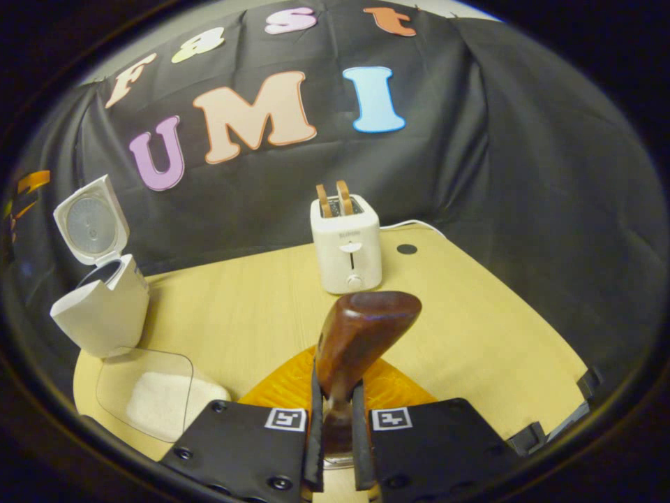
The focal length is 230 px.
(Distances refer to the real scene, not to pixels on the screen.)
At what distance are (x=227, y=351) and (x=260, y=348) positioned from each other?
6.5 cm

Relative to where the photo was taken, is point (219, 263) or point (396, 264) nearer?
point (396, 264)

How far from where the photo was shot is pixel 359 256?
38.8 cm

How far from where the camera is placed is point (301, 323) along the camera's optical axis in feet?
1.243

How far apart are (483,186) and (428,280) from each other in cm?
50.5

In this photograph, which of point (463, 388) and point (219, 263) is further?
point (219, 263)

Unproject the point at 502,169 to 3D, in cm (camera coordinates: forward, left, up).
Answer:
(55.9, -57.3, 32.4)

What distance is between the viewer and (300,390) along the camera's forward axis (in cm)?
8.7

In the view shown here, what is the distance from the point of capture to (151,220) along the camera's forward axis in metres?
0.592

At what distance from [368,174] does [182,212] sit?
24.78 inches

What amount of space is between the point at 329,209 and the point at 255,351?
32.5cm

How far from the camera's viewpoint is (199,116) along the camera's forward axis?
48.1cm

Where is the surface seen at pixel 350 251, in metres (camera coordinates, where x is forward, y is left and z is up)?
(0.374, -0.025, -0.001)

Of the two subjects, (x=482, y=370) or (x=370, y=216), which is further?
(x=370, y=216)

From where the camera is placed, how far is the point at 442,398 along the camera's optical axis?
0.207 m

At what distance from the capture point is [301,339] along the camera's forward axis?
34.5 centimetres

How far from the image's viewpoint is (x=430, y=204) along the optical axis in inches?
26.60

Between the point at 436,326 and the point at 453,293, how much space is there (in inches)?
3.93

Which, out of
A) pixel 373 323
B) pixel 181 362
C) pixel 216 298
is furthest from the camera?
pixel 216 298

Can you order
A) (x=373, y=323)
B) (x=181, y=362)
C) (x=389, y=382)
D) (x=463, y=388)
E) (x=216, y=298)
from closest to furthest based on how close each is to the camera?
1. (x=373, y=323)
2. (x=389, y=382)
3. (x=463, y=388)
4. (x=181, y=362)
5. (x=216, y=298)

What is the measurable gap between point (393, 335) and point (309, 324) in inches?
12.94

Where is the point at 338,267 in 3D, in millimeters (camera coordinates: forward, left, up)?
(400, -7, -32)

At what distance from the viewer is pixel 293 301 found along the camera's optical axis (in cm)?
43.7
